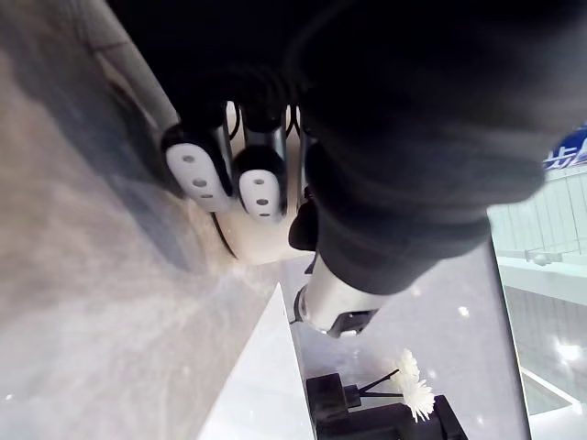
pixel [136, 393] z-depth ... 3 in
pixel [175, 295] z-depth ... 4 in
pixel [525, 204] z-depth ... 16 in
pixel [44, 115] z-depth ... 3 in
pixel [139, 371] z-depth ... 3 in
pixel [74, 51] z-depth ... 3 in
